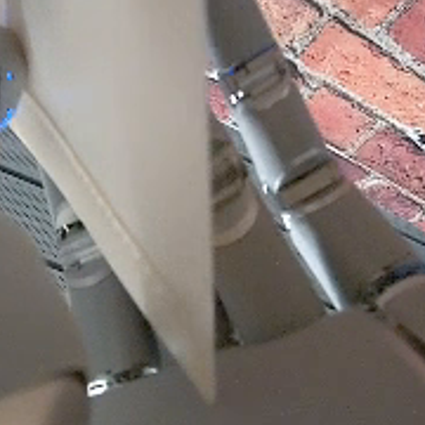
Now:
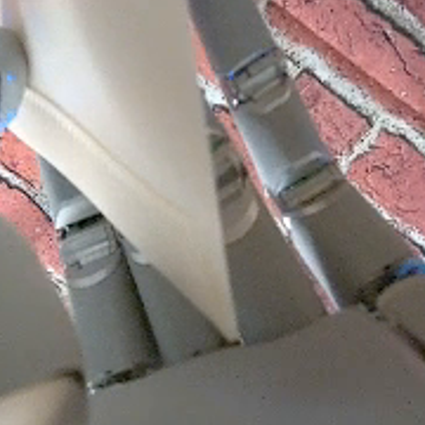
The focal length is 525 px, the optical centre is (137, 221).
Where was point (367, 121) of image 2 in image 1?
out of view
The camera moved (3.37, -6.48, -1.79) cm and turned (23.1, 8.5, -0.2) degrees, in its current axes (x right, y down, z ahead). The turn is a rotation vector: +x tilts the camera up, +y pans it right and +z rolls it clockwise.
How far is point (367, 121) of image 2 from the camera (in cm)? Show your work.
Same point in image 1: out of view, so can't triangulate
Depth by eye ≈ 48.7 cm
